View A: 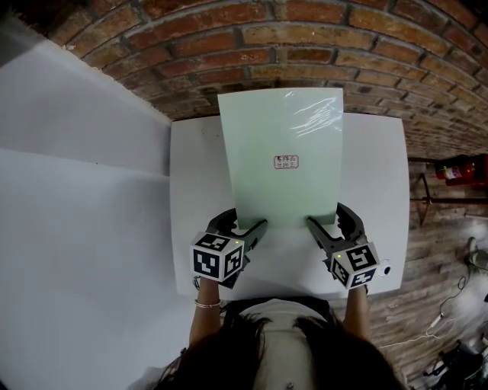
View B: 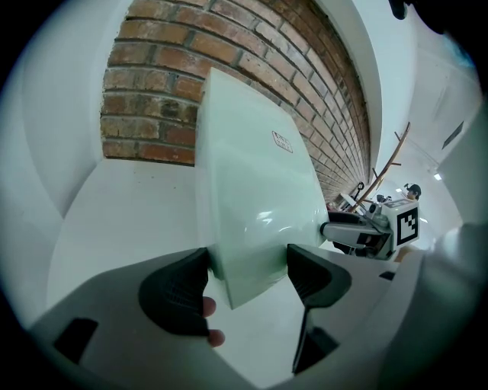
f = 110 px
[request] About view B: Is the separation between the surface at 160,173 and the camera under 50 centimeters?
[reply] Yes.
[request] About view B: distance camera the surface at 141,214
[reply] Approximately 16.2 centimeters.
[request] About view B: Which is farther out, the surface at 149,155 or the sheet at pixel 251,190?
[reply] The surface at 149,155.
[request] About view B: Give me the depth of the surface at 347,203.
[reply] Approximately 138.4 centimeters.
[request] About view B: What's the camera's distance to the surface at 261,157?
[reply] Approximately 8.3 centimeters.
